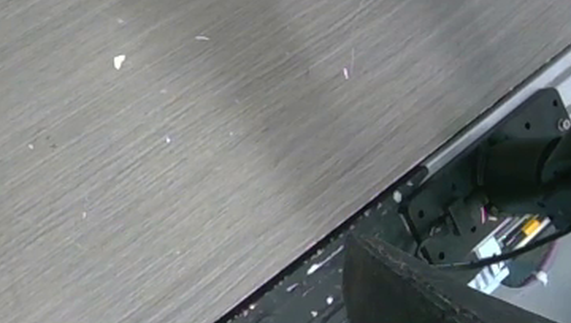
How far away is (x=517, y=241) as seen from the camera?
640mm

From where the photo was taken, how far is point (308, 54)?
0.532 meters

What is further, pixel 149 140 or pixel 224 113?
pixel 224 113

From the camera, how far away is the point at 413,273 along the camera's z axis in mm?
119

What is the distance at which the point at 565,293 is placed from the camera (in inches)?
26.47

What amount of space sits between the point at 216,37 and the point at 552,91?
33.2 cm

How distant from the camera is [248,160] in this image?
0.502 metres

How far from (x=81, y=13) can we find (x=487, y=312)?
38.7 cm

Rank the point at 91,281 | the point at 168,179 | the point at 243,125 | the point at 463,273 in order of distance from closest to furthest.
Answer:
the point at 91,281, the point at 168,179, the point at 243,125, the point at 463,273

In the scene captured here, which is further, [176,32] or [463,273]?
[463,273]

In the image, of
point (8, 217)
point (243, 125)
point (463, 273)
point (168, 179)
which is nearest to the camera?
point (8, 217)

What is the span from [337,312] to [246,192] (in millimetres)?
121

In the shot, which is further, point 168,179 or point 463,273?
point 463,273

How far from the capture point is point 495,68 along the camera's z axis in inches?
25.09

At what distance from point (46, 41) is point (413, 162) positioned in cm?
31.0

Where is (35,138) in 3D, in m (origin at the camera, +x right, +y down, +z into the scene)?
(-0.159, -0.015, 0.417)

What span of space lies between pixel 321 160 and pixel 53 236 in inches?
8.39

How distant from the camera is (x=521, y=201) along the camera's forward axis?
57.6cm

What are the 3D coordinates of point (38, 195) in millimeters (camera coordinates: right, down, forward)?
(-157, 22, 417)

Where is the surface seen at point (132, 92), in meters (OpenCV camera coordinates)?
(-0.103, -0.047, 0.453)

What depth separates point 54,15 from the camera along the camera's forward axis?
1.393 ft

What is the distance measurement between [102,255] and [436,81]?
12.49 inches

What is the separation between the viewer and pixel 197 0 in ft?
1.580
